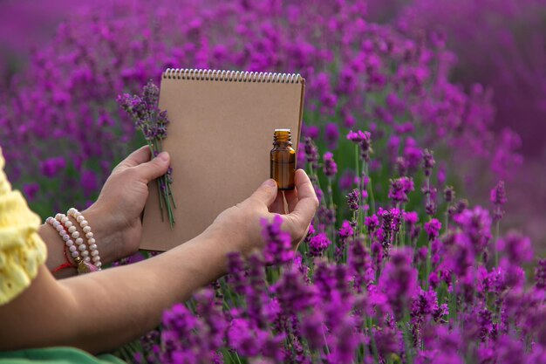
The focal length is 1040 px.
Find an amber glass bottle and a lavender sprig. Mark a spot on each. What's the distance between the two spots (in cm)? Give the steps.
Amber glass bottle: at (283, 160), depth ≈ 100.6 cm
Lavender sprig: at (153, 138), depth ≈ 107.3 cm
Gap across the image ≈ 13.5 cm
Depth gap = 107.3 − 100.6 = 6.7 cm
Straight-line distance = √(gap across the image² + depth gap²) = √(13.5² + 6.7²) = 15.1 cm
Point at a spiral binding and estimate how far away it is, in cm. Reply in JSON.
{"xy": [231, 75], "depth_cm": 108.4}
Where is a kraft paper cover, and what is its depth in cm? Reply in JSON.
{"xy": [217, 147], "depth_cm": 107.3}
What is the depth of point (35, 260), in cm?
81.0
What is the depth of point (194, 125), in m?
1.082
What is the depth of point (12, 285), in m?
0.796
